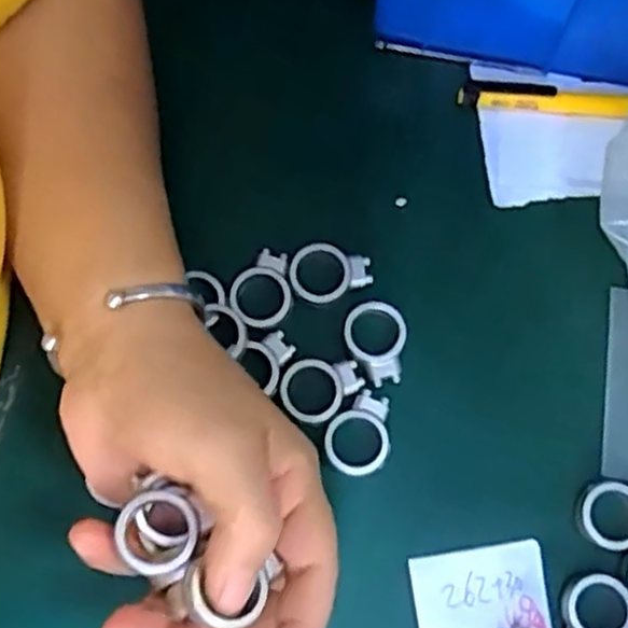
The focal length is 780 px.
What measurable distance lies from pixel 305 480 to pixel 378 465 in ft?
0.200

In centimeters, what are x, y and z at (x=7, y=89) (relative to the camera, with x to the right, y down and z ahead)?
(-10.5, -7.7, 27.2)

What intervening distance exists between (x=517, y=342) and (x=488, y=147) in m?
0.089

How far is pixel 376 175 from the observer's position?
1.152ft

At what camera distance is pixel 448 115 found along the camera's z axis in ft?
1.178

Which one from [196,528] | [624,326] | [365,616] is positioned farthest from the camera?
[624,326]

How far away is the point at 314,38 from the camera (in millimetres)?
367

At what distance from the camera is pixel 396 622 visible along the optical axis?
297 millimetres

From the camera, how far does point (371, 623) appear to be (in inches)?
11.62

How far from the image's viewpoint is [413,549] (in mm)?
305

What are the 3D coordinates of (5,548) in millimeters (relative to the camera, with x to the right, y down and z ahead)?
(-122, 93, 303)

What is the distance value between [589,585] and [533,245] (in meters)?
0.144

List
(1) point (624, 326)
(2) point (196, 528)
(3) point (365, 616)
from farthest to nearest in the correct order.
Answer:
1. (1) point (624, 326)
2. (3) point (365, 616)
3. (2) point (196, 528)

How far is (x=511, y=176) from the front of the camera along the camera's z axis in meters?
0.349

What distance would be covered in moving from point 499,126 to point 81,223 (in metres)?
0.192

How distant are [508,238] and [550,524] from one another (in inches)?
4.82

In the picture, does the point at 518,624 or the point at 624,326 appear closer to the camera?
the point at 518,624

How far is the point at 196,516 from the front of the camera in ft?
0.796

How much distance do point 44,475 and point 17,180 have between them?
0.118m

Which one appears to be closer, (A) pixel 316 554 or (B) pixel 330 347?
(A) pixel 316 554

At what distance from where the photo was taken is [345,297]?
32.7 cm

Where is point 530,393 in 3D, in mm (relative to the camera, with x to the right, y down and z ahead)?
(91, 34, 328)

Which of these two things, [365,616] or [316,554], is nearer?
[316,554]
